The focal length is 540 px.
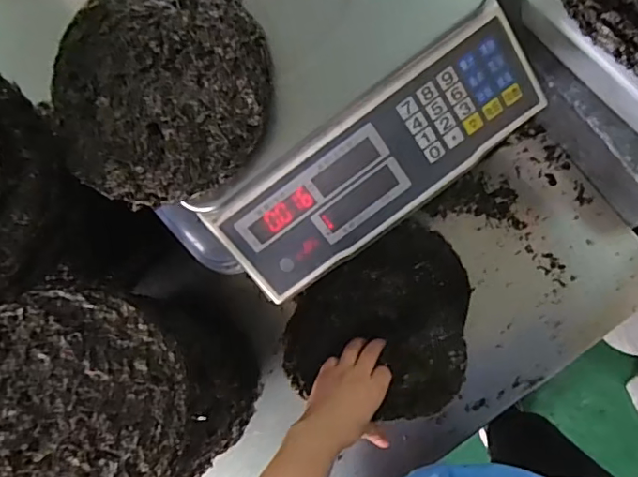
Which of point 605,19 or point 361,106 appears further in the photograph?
point 361,106

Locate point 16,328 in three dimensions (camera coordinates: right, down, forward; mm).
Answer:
(-264, 79, 485)

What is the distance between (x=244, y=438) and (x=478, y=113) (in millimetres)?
515

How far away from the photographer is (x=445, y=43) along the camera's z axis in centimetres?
47.4

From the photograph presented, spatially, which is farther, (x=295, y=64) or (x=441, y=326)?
(x=441, y=326)

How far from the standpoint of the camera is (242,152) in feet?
1.514

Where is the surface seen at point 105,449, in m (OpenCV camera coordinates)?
(-0.182, 0.180, 0.473)

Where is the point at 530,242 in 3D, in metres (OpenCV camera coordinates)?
(0.277, 0.005, 0.702)

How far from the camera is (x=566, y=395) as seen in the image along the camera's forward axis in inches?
52.98

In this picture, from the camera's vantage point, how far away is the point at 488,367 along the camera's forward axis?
2.291ft

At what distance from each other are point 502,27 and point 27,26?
991mm

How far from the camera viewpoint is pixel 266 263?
0.524 m

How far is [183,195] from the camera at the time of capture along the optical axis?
46.8 centimetres

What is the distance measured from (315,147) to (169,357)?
0.226 m

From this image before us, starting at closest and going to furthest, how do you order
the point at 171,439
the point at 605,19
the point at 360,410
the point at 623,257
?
1. the point at 605,19
2. the point at 171,439
3. the point at 360,410
4. the point at 623,257

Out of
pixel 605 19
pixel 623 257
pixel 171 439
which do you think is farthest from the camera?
pixel 623 257

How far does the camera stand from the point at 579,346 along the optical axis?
689mm

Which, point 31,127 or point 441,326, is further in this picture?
point 441,326

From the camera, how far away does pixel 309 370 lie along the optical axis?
0.681 m

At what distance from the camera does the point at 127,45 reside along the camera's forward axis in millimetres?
488

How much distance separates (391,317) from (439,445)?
0.584 ft

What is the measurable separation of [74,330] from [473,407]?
483mm

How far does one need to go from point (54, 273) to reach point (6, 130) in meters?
0.164
